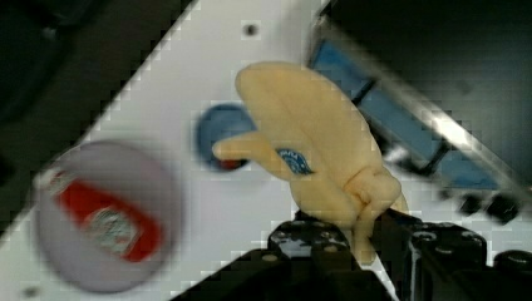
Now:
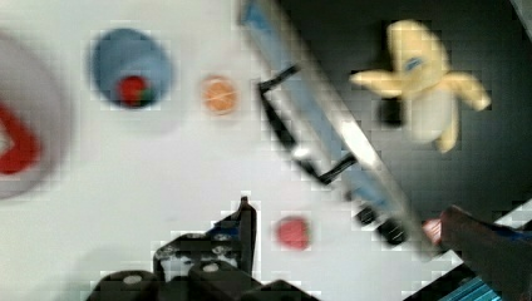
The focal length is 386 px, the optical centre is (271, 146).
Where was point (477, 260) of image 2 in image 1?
on the gripper
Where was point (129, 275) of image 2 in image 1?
on the gripper
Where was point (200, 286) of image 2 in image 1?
on the gripper
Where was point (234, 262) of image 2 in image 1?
on the gripper
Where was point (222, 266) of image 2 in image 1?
on the gripper
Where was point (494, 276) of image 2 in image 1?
on the gripper
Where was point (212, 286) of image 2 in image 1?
on the gripper
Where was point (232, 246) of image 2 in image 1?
on the gripper
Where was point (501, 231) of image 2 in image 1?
on the gripper
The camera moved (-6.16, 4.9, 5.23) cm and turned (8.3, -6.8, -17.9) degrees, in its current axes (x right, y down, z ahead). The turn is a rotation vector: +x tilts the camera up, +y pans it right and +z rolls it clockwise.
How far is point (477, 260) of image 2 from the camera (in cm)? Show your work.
Same point in image 1: it moves with the camera, so can't triangulate
Depth ≈ 14.2 cm
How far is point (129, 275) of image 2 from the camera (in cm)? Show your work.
Same point in image 1: it moves with the camera, so can't triangulate
Depth ≈ 9.8 cm
